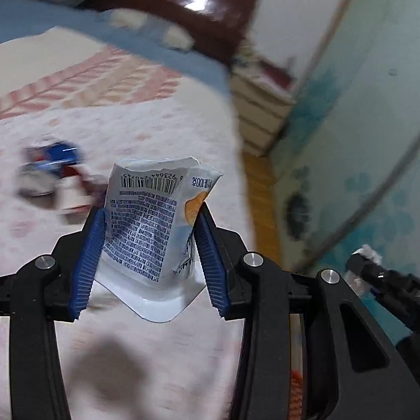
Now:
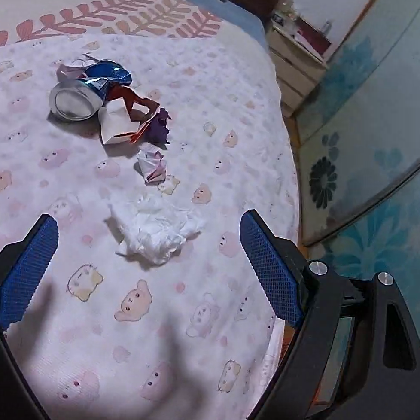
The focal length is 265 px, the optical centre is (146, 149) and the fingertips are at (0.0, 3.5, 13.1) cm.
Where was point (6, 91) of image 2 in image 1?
out of view
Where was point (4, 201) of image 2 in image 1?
out of view
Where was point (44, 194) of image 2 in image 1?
[14, 258]
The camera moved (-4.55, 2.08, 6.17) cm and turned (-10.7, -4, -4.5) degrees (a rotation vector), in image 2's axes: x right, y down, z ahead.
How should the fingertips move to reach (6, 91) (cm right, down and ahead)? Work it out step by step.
In image 1: out of view, so can't triangulate
Depth by eye ≈ 29.9 cm
Right of the camera ≈ -18.0 cm
Down from the camera ≈ -7.4 cm
From the fingertips = (right, down, depth) - fingertips = (-18.0, -7.4, 29.9) - (0.0, 3.5, 13.1) = (-18.0, -10.9, 16.8) cm
If I closed now, would that point be between the fingertips? no
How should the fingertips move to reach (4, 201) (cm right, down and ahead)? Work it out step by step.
In image 1: out of view, so can't triangulate
Depth by eye ≈ 18.4 cm
Right of the camera ≈ -11.2 cm
Down from the camera ≈ 4.1 cm
From the fingertips = (right, down, depth) - fingertips = (-11.2, 4.1, 18.4) - (0.0, 3.5, 13.1) = (-11.2, 0.6, 5.3) cm
If I closed now, would that point be between the fingertips? no
